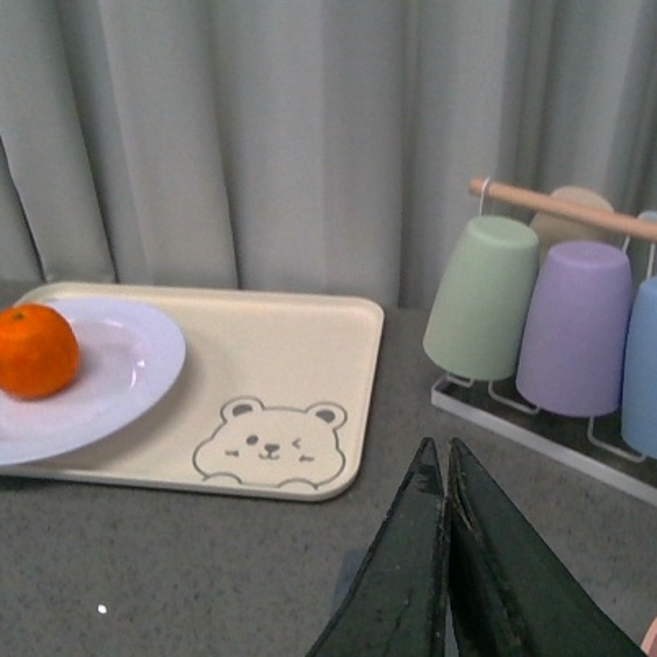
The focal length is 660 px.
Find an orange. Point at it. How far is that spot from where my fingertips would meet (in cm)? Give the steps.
Where the fingertips would meet: at (422, 454), depth ≈ 10.0 cm
Orange: at (30, 348), depth ≈ 51.6 cm
Forward = object depth − fingertip depth = 51.6 − 10.0 = 41.6 cm
Right of the fingertips ≈ -27.9 cm
Down from the fingertips ≈ 0.9 cm
Straight-line distance = √(forward² + right² + down²) = √(41.6² + (-27.9)² + 0.9²) = 50.1 cm
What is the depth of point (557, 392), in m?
0.448
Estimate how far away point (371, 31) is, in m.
0.562
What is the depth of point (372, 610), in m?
0.066
